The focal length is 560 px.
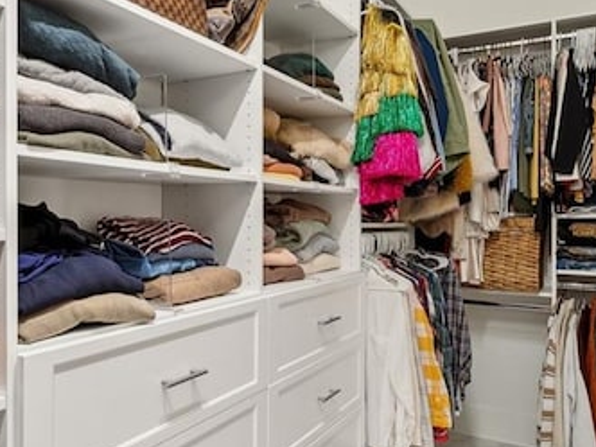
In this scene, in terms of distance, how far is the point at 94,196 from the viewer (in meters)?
1.37

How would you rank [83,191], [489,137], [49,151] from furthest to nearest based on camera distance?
[489,137] → [83,191] → [49,151]

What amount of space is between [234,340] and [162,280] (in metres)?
0.22

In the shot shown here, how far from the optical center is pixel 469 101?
2.82 m

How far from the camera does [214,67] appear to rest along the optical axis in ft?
4.80

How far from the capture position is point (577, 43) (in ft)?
9.21

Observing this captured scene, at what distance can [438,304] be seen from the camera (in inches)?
91.7

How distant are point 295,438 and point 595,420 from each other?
5.42 feet

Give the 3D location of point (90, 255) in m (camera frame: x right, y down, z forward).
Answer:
(-0.39, 0.06, 1.03)

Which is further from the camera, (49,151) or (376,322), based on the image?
(376,322)

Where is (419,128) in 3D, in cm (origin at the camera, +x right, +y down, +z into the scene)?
(41, -33, 199)

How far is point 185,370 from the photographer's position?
1141 mm

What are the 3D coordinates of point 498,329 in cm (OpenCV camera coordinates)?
(109, 58, 324)

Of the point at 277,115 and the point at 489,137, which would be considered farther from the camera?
the point at 489,137

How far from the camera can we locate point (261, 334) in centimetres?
140

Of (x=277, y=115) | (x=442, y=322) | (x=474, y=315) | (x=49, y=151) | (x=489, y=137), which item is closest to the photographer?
(x=49, y=151)

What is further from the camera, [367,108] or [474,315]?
[474,315]

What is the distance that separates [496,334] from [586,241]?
2.46 feet

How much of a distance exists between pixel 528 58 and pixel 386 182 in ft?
4.30

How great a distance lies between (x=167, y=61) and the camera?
4.63 feet

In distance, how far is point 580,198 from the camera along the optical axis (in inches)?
105

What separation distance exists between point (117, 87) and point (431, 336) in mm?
1482

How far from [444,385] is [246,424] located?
104 centimetres
